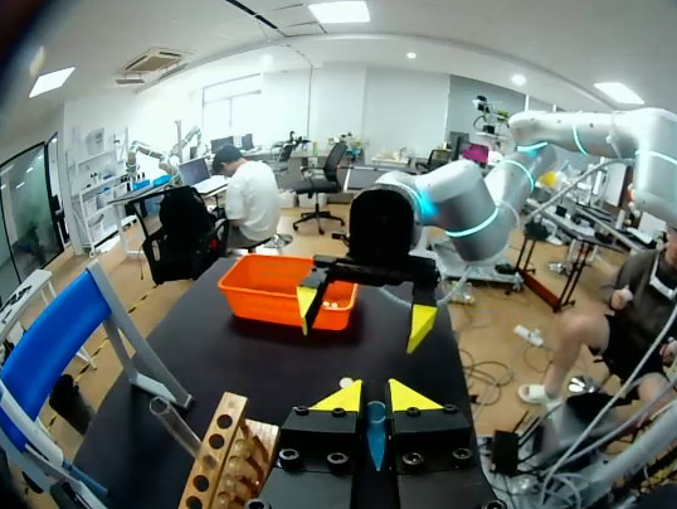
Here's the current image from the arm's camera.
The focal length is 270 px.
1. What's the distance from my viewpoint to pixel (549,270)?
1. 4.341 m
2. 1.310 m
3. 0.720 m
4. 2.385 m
4
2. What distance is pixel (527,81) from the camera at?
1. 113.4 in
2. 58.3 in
1
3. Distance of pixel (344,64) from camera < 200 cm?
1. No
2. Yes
1
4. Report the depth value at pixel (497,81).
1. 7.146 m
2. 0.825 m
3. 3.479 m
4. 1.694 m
3
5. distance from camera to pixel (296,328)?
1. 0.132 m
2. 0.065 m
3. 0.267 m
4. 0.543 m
4
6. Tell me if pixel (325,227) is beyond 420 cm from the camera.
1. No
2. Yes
1
